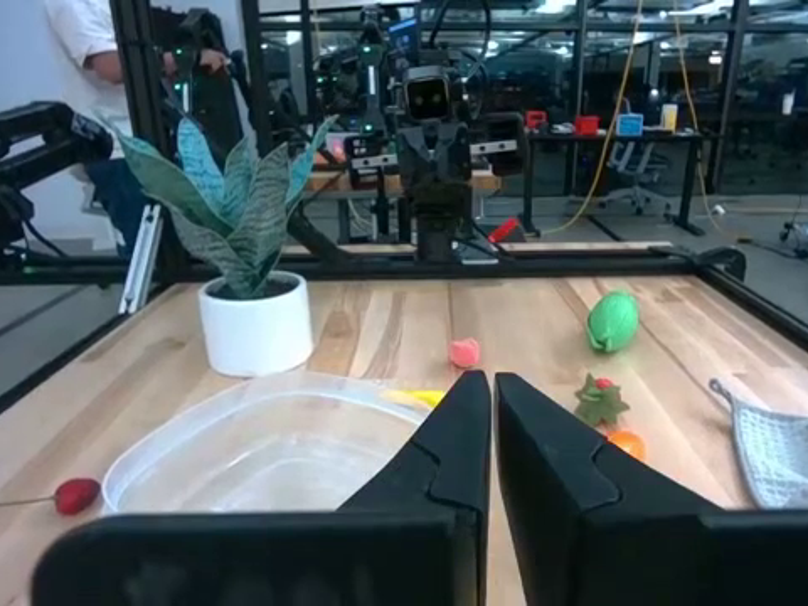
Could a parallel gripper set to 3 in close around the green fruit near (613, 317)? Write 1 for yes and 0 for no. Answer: 1
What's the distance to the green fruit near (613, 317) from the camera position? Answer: Close to 53.7 cm.
